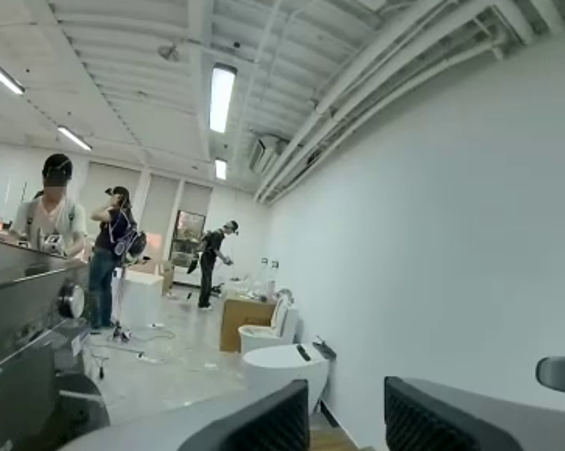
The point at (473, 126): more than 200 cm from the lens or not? No
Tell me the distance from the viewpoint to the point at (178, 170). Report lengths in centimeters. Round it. 521
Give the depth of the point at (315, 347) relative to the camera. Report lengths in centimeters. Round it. 178
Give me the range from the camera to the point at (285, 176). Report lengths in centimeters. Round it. 403
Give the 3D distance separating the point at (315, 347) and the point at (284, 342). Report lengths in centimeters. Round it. 61
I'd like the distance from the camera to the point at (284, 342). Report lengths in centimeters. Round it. 229
